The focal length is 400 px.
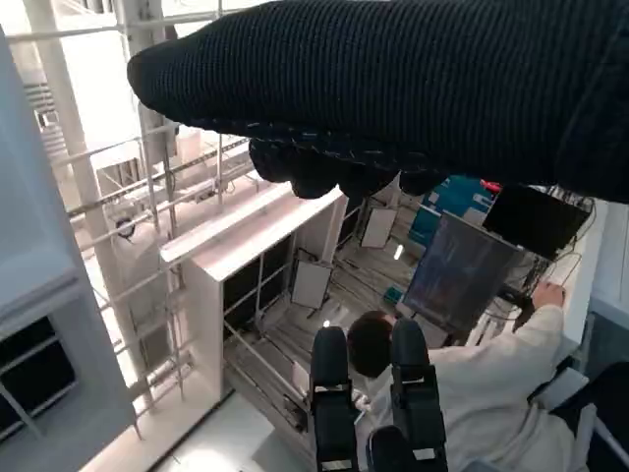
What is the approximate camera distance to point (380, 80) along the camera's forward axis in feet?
0.21

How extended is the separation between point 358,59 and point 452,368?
896 millimetres

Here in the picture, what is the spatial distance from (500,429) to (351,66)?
1031mm

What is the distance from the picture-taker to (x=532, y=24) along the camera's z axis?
0.05 meters

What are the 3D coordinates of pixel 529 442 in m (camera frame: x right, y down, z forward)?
(0.489, 0.472, 0.891)

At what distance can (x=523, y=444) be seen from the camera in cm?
88.7

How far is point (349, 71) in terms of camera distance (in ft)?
0.21

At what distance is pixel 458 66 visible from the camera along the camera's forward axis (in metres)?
0.06

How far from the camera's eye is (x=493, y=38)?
57mm

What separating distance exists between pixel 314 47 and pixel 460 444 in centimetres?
100.0

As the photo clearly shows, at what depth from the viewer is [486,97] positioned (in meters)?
0.06

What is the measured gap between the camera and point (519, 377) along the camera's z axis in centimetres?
87.9

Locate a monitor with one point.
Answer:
(459, 273)

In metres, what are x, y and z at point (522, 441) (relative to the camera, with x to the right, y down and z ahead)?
(0.474, 0.468, 0.892)
